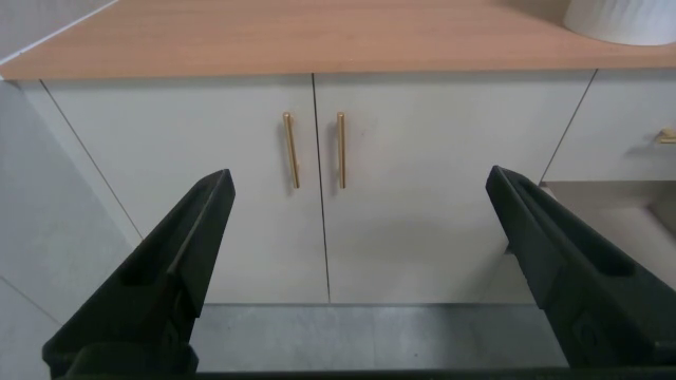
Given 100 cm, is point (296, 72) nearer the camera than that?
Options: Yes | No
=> Yes
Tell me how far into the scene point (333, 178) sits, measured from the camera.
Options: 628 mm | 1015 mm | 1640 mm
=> 628 mm
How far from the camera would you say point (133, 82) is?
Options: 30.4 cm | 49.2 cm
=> 49.2 cm
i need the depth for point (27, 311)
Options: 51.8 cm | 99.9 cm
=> 51.8 cm
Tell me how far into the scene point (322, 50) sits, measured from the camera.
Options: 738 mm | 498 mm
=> 498 mm
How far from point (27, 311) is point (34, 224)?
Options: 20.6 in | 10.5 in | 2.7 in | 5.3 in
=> 5.3 in
